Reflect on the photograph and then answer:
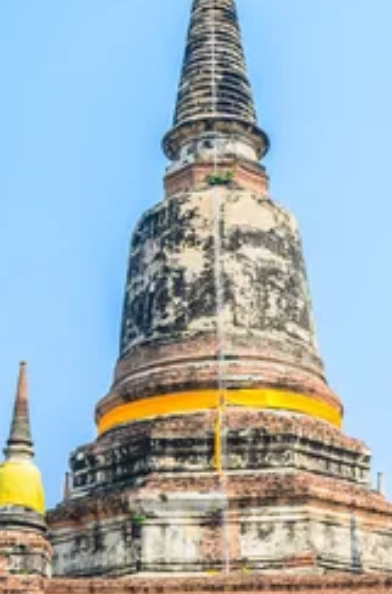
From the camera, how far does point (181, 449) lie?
35.9 m

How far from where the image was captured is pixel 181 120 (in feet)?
150

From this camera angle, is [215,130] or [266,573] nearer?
[266,573]

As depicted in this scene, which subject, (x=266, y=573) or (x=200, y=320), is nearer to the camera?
(x=266, y=573)

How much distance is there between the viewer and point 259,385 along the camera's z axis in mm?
37538

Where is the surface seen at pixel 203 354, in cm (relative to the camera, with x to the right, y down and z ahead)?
(23, 177, 3837)

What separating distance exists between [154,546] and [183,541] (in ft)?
2.73

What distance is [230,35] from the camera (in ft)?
159

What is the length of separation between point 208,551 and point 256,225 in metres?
11.8

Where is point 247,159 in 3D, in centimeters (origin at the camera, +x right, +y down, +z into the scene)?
(181, -480, 4466)

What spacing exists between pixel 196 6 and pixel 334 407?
1850cm

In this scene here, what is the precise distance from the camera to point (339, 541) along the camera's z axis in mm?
34912

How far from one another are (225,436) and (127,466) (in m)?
3.11

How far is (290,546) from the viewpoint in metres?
34.0

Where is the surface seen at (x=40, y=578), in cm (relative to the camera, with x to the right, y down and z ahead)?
(-415, 744, 3244)

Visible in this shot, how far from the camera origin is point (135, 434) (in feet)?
122

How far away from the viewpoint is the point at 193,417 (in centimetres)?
3672

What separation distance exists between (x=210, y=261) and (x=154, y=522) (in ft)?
31.3

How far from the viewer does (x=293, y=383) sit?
125ft

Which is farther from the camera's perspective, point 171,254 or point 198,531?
point 171,254

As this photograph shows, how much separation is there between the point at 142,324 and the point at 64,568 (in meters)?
8.43
